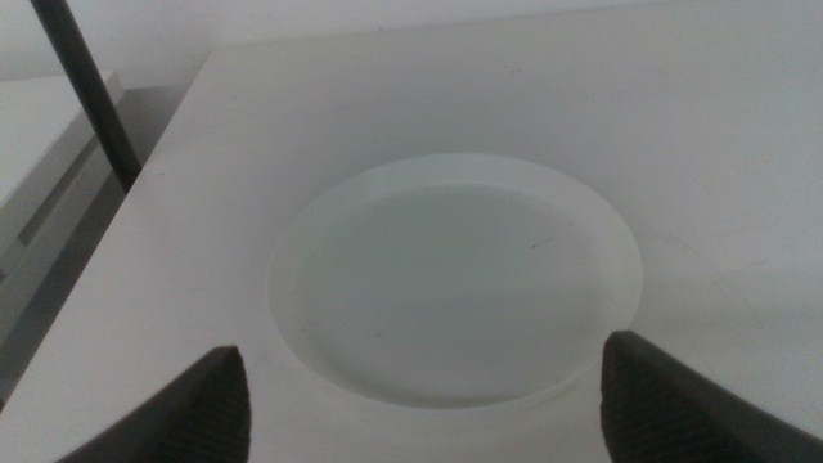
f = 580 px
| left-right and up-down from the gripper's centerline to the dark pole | left: 21.9 cm, up: 2.1 cm |
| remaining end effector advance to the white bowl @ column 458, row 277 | 17.7 cm |
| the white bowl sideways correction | right: 2.1 cm |
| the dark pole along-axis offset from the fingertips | 29.4 cm |
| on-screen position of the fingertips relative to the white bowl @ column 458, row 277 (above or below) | below |
